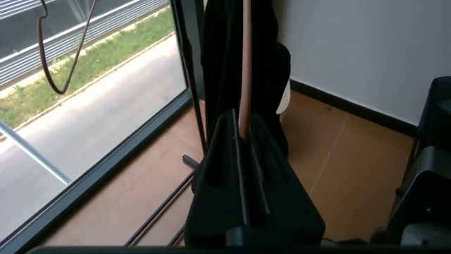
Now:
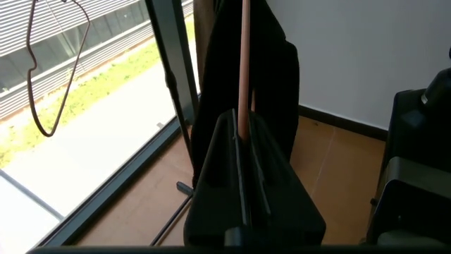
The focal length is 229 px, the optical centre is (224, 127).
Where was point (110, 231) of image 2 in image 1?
[116, 199]
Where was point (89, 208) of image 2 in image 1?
[96, 175]
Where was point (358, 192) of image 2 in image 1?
[365, 180]
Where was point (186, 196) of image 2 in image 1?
[191, 170]
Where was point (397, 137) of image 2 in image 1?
[432, 125]
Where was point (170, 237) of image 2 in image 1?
[174, 209]
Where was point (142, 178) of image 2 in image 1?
[149, 150]
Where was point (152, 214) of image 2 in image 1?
[157, 185]
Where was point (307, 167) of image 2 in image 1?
[315, 151]
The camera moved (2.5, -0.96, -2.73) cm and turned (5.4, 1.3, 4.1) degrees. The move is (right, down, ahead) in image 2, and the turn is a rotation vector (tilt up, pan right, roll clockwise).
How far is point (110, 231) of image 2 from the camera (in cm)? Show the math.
In image 1: (116, 199)
Lens distortion: small
Without the rotation = (116, 199) rotated by (-5.4, -1.3, -4.1) degrees = (112, 233)
Shift in x = 112 - 110 = 2 px, too small to triangulate
Estimated depth ~ 125.0 cm
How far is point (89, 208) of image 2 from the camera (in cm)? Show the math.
In image 1: (96, 175)
Lens distortion: small
Without the rotation = (96, 175) rotated by (-5.4, -1.3, -4.1) degrees = (90, 209)
Shift in x = 90 - 89 = 1 px, too small to triangulate
Estimated depth ~ 130.9 cm
